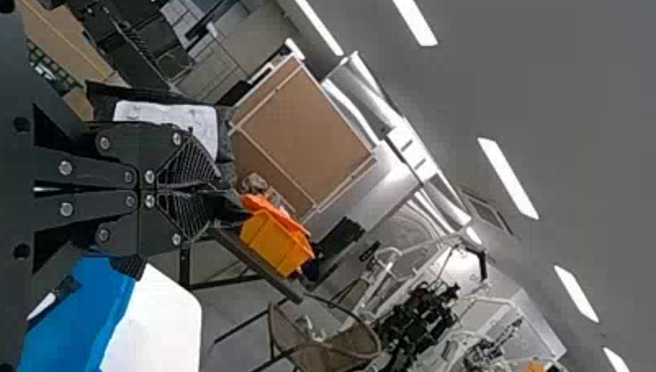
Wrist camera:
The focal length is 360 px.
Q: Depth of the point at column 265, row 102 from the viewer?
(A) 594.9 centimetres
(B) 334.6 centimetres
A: (B)
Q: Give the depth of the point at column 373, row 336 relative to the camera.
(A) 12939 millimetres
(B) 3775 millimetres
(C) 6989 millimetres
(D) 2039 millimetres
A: (D)
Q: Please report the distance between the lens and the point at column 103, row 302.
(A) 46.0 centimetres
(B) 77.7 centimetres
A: (A)
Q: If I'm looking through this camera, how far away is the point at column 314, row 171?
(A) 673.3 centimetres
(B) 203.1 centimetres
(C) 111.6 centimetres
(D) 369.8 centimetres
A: (D)
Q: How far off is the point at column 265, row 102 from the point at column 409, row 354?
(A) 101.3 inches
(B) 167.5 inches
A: (A)
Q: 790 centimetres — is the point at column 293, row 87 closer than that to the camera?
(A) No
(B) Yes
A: (B)
